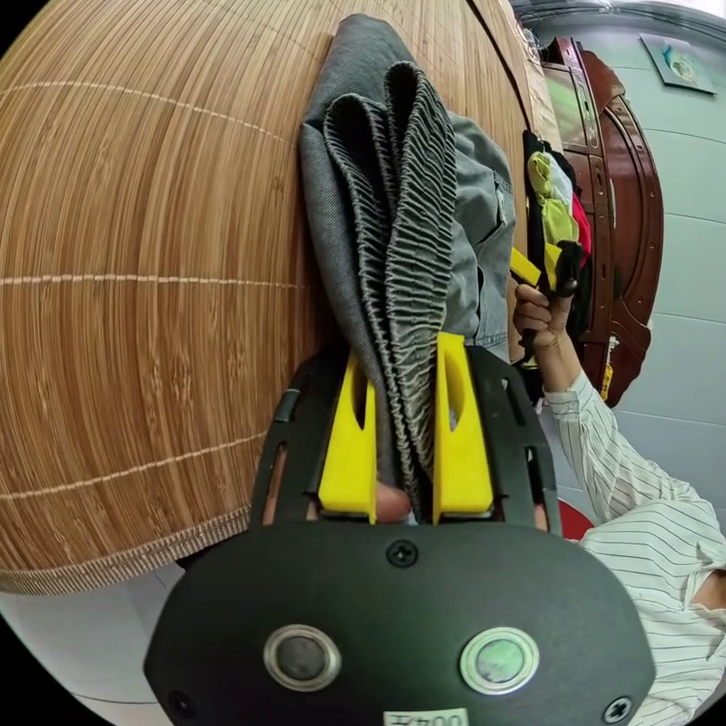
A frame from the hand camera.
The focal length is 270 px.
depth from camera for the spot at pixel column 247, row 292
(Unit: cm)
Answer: Approximately 12.2 cm
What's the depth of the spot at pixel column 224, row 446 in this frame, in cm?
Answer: Approximately 12.5 cm
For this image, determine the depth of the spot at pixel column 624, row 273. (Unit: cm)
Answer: Approximately 102.6 cm
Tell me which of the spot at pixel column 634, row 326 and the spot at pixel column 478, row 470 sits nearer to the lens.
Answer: The spot at pixel column 478, row 470
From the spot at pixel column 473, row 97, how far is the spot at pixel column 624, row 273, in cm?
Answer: Approximately 149.4 cm
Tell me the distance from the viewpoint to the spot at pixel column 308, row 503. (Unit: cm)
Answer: Approximately 6.6 cm
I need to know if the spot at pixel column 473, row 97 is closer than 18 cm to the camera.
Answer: No
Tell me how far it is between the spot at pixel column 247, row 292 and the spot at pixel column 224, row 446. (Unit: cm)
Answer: Approximately 7.5 cm
